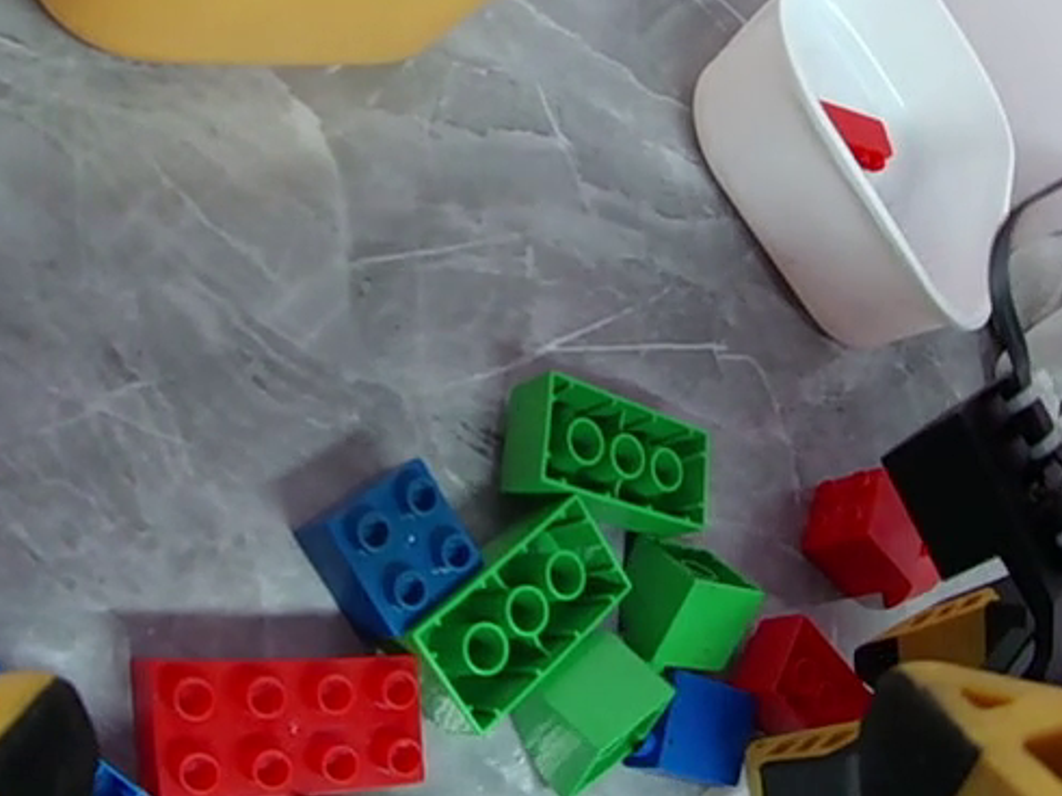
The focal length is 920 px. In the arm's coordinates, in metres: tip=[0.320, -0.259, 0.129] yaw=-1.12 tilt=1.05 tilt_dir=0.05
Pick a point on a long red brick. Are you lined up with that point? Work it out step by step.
Long red brick: pixel (275, 727)
Spot straight below the gripper: (212, 696)
Error right in the picture ~ 0.016 m
Error up in the picture ~ -0.007 m
Picture right, in the arm's axes = (cos(yaw), sin(yaw)) = (cos(-1.12), sin(-1.12)) = (0.436, -0.900)
Picture up, in the arm's axes = (-sin(yaw), cos(yaw)) = (0.900, 0.436)
Move = error right * picture right + error up * picture up = 0.016 * (0.436, -0.900) + (-0.007) * (0.900, 0.436) = (0.001, -0.017) m
Goal = tip + move = (0.320, -0.259) + (0.001, -0.017) = (0.321, -0.276) m
Distance to move = sqrt(0.001**2 + (-0.017)**2) = 0.017 m
Lined up (within 0.02 m)? 0.017 < 0.02, so yes
